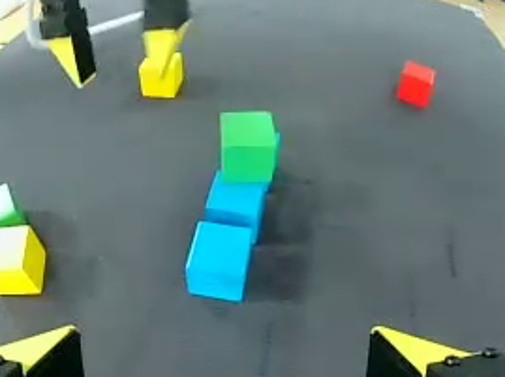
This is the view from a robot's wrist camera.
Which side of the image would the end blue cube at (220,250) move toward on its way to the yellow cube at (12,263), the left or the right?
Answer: Left.
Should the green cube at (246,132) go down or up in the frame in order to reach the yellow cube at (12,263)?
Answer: Down.
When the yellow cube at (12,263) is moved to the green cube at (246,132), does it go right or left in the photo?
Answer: Right.
